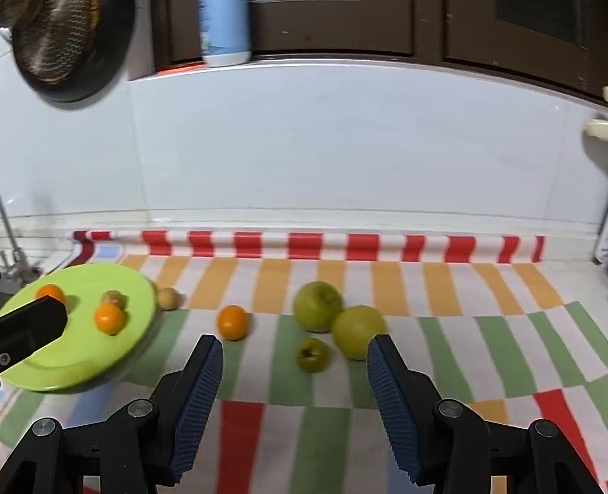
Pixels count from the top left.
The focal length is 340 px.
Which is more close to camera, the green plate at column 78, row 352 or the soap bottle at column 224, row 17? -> The green plate
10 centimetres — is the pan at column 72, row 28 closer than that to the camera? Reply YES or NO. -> NO
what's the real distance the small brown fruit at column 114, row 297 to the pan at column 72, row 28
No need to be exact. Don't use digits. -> Thirty-four centimetres
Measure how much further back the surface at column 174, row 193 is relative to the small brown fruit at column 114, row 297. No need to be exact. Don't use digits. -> Eleven centimetres
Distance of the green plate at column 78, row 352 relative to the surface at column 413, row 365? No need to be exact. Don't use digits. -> Thirty-four centimetres
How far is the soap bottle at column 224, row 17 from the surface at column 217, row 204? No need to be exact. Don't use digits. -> Twenty-five centimetres
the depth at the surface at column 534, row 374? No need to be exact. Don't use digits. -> Twenty-seven centimetres
